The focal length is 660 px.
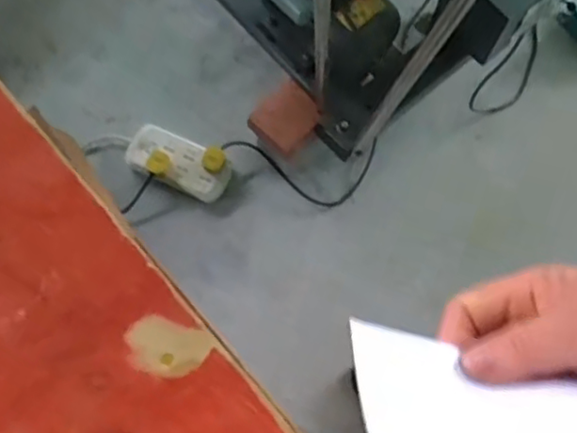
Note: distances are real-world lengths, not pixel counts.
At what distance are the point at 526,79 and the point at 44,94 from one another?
0.999 meters

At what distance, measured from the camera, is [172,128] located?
1.357 metres

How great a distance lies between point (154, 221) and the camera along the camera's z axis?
130.7 centimetres

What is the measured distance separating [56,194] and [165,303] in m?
0.090

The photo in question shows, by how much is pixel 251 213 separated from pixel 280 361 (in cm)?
29.1

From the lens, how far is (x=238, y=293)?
1.274 meters

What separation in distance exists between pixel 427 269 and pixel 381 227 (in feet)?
0.420

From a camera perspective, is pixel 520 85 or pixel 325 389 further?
pixel 520 85

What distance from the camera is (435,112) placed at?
1.320m

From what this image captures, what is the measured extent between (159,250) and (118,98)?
0.328 metres

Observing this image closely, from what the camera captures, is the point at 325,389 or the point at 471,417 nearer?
the point at 471,417

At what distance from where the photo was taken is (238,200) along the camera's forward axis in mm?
1294

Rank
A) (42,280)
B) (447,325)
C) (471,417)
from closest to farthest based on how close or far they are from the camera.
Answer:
(471,417) → (447,325) → (42,280)

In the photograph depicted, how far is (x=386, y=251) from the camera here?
4.335 ft

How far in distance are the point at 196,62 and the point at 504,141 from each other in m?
0.669

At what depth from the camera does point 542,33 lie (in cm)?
138.4

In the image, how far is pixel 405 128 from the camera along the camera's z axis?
131.6cm

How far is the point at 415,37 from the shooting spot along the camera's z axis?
1426 millimetres

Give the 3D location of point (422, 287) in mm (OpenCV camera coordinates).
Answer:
(267, 142, 1311)

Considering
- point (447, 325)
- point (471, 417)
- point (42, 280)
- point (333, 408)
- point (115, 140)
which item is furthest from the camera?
point (115, 140)

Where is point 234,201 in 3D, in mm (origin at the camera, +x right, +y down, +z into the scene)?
(-105, -29, 1292)

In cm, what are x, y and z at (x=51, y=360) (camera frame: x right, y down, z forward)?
(-12.6, 7.7, 35.1)

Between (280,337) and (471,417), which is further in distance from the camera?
(280,337)
